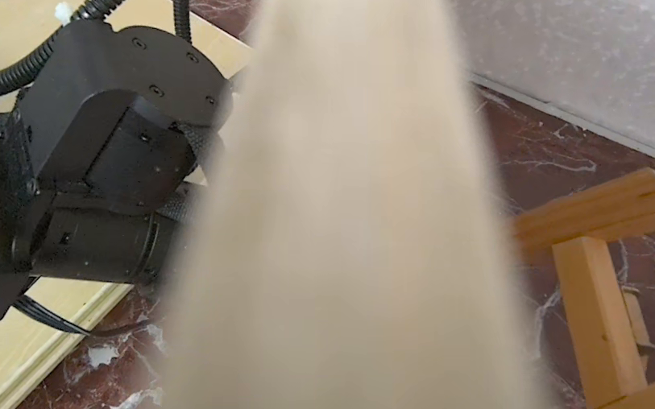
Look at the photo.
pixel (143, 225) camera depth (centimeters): 28
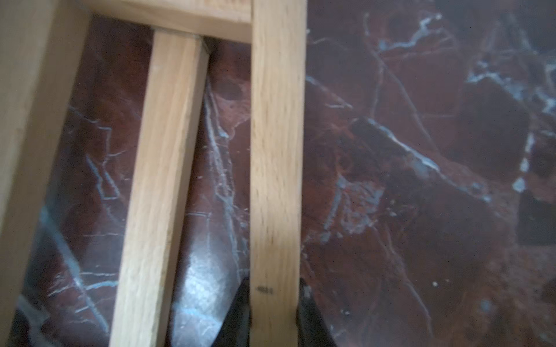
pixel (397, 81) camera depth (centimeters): 9
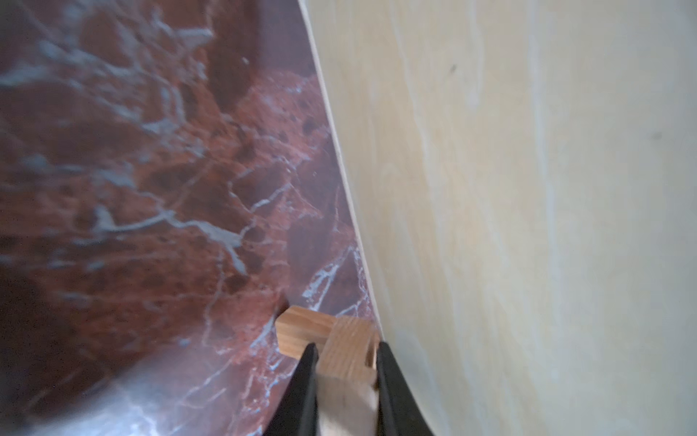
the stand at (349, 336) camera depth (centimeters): 9
